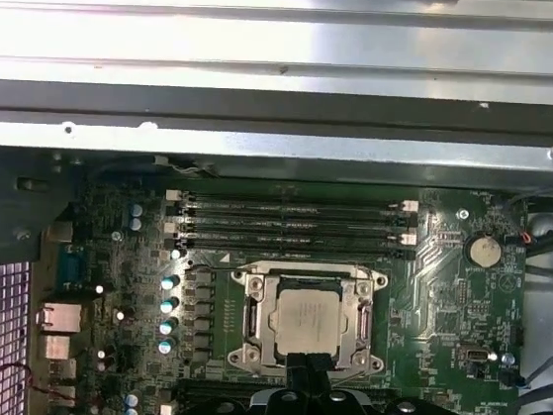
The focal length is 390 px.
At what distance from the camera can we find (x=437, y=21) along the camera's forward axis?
28.8cm

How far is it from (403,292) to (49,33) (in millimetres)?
310

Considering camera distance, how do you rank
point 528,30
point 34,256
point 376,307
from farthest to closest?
point 528,30 → point 376,307 → point 34,256

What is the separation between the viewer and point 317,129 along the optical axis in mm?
111

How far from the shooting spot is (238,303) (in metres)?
0.260

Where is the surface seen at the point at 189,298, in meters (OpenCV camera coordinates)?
(-0.058, 0.061, 0.261)

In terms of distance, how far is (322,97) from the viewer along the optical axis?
0.111 metres

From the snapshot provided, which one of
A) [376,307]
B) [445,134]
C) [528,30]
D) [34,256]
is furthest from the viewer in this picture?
[528,30]

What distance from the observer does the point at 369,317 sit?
9.97 inches

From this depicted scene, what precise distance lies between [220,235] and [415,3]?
220 mm

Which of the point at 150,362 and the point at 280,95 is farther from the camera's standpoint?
the point at 150,362

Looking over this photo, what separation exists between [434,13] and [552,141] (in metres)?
0.219

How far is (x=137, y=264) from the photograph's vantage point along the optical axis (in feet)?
0.865

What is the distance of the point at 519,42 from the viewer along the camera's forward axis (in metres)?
0.285

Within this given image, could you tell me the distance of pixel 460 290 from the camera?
258 mm

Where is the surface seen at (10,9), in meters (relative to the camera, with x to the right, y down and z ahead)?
(-0.192, -0.143, 0.288)

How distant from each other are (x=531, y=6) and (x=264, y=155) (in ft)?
0.942

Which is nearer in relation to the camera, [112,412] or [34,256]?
[34,256]

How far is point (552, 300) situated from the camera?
0.270 meters

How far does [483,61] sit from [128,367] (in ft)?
1.088

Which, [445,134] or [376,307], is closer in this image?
[445,134]

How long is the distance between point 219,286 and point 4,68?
22.1cm

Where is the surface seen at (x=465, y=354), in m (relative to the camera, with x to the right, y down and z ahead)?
(0.123, 0.095, 0.248)
